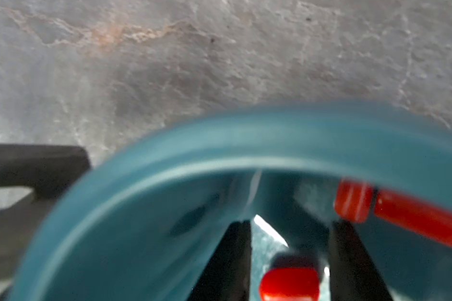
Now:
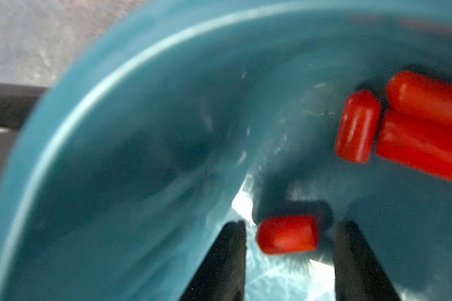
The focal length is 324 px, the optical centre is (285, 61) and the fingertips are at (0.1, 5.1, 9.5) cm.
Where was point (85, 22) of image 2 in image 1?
[100, 73]
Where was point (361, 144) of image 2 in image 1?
[358, 207]
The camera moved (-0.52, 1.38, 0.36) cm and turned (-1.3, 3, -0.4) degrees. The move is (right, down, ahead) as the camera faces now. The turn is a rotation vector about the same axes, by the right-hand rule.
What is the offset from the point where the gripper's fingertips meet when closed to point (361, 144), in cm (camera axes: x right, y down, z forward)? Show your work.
Same point in image 1: (358, 207)
Lens distortion: small, but non-square pixels can throw off triangulation
Depth ≈ 8.7 cm
Right of the camera = (x − centre x) × depth ÷ focal length = (361 − 285) × 8.7 ÷ 324 = 2.0 cm
Down from the camera = (y − centre y) × depth ÷ focal length = (144 − 61) × 8.7 ÷ 324 = 2.2 cm
Offset = (right, down, depth) − fingertips = (2.0, 2.2, 8.7) − (0.1, 5.1, 9.5) = (1.9, -2.9, -0.8) cm
Is that point where the fingertips would close? no
